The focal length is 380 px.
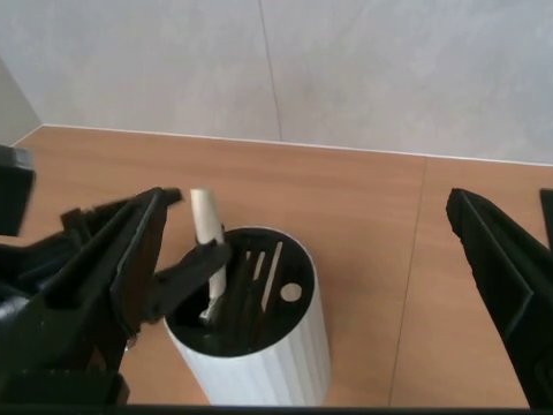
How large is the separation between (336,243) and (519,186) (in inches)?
13.39

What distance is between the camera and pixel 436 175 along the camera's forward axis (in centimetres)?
70.8

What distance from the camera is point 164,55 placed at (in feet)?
2.748

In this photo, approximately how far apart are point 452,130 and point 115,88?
0.802m

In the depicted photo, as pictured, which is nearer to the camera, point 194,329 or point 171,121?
point 194,329

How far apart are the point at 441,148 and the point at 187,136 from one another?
2.000 ft

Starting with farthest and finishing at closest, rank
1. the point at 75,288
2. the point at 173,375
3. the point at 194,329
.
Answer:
the point at 173,375
the point at 194,329
the point at 75,288

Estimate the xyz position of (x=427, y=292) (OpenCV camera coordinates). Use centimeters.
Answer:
(22.2, 12.5, 55.2)

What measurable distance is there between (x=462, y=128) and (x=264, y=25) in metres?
0.411

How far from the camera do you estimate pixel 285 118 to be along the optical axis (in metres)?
0.818

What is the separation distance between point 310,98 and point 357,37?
0.506 feet

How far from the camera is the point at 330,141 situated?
815mm

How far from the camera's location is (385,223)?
67.0 cm

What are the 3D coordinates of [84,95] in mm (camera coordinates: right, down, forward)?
(-527, -308, 1033)

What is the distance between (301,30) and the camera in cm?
68.1

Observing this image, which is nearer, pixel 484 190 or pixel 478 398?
pixel 478 398

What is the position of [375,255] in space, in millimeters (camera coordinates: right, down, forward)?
(161, 79, 622)

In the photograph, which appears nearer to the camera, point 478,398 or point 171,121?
point 478,398

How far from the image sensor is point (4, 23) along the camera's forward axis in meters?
0.958

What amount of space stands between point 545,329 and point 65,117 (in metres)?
1.293

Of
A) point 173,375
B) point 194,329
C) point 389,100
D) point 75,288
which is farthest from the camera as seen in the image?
point 389,100

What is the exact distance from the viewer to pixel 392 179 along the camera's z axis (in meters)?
0.729

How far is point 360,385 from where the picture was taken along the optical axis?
46.6 cm
